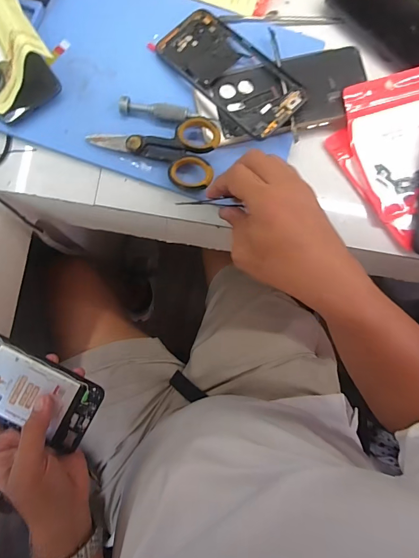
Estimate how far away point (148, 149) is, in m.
0.364
